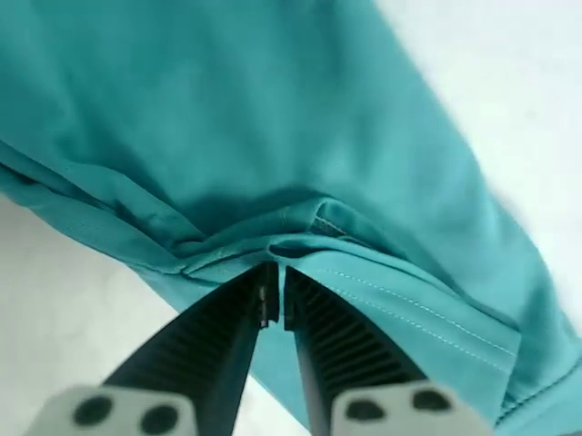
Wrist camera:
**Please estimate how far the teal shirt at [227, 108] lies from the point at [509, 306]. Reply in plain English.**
That's roughly 0.135 metres.

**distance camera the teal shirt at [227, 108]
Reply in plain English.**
About 0.142 metres.

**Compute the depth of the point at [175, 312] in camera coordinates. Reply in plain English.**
It's roughly 0.172 metres from the lens.

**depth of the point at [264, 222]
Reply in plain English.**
Estimated at 0.145 metres.

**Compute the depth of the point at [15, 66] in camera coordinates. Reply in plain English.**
Close to 0.127 metres.

